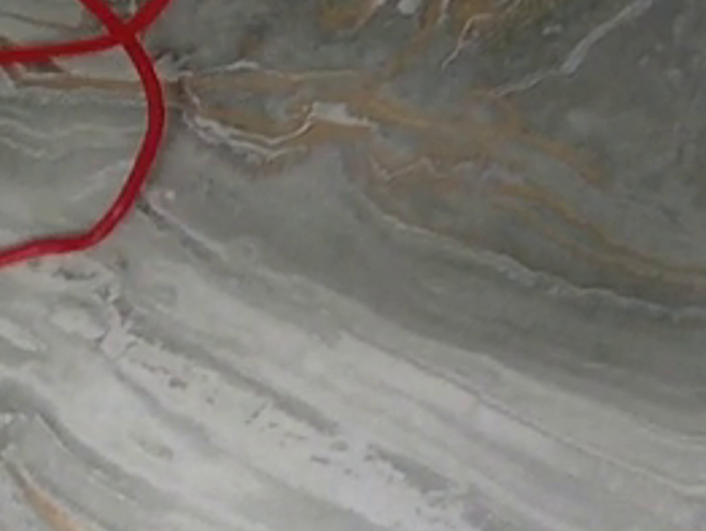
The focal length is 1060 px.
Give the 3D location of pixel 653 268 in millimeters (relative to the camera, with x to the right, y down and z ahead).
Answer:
(46, 0, 164)

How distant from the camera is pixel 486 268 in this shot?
169mm

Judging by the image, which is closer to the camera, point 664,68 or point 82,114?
point 664,68

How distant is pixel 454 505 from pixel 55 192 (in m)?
0.087

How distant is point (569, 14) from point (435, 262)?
0.044 meters

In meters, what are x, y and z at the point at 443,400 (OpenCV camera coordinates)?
(0.014, 0.022, 0.171)

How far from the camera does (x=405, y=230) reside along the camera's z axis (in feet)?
0.564

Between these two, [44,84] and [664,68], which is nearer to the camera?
[664,68]

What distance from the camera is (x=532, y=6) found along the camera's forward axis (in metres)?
0.167

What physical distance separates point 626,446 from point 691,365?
16mm

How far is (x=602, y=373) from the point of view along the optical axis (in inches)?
6.52

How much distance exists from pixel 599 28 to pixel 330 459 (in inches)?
3.20

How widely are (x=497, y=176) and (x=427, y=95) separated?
0.017 meters

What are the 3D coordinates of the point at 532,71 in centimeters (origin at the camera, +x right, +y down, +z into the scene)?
(2.8, -3.1, 16.7)

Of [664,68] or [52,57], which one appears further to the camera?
[52,57]

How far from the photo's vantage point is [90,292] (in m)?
0.184

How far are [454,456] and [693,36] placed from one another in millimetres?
75

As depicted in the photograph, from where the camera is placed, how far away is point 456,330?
170 mm

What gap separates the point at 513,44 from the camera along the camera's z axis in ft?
0.550

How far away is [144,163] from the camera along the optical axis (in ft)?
0.595

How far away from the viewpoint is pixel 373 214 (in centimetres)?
17.3
